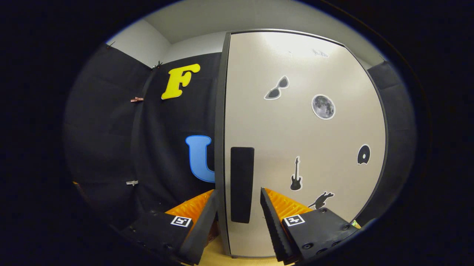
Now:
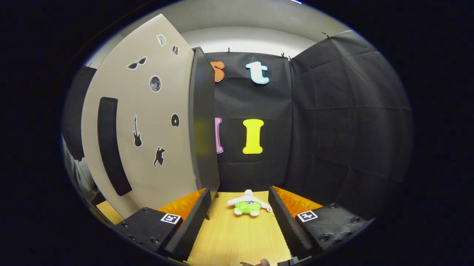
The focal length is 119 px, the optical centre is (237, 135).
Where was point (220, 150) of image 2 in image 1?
hidden
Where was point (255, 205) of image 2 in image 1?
out of view
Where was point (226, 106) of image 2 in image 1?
hidden
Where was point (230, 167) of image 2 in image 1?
hidden
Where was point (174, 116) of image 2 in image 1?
moved
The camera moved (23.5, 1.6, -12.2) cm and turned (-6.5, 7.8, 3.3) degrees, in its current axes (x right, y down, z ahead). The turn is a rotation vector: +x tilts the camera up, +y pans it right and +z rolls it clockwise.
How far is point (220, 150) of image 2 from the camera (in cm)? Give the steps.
Same point in image 1: hidden, so can't triangulate
Depth ≈ 39.1 cm
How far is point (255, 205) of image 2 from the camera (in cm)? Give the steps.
Same point in image 1: out of view, so can't triangulate
Depth ≈ 23.3 cm
